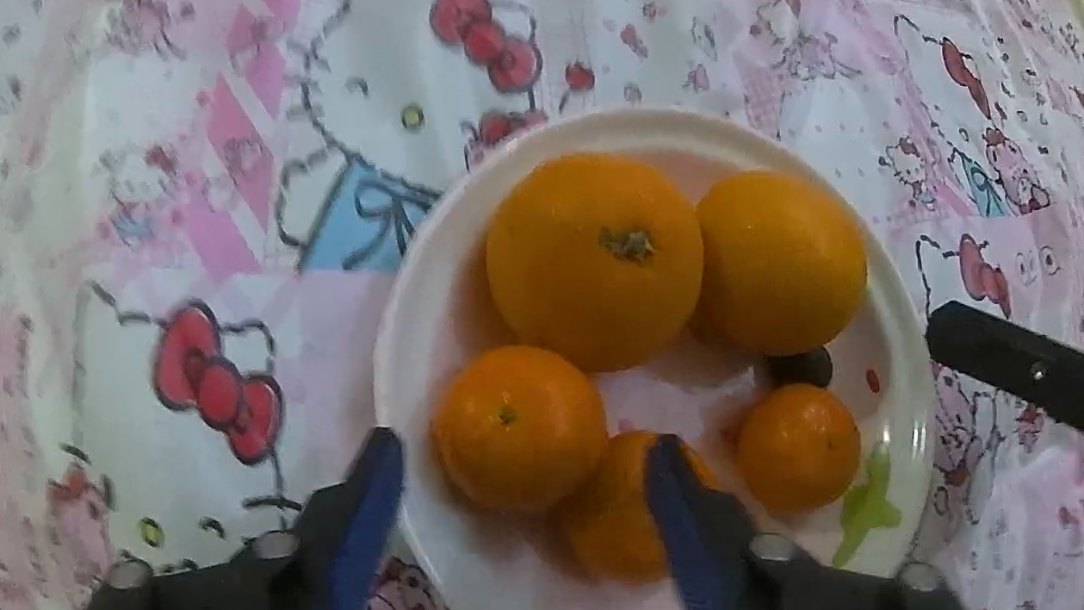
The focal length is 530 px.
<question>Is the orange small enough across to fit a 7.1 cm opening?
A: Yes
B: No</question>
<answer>A</answer>
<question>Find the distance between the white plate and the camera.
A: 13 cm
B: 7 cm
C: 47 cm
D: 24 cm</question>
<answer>A</answer>
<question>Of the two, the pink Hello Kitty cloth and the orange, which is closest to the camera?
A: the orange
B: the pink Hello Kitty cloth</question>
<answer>A</answer>
